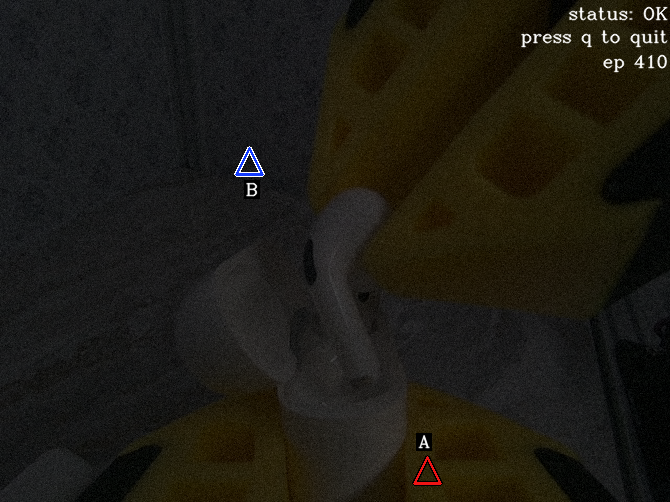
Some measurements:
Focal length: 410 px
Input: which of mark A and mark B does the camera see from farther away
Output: Mark B
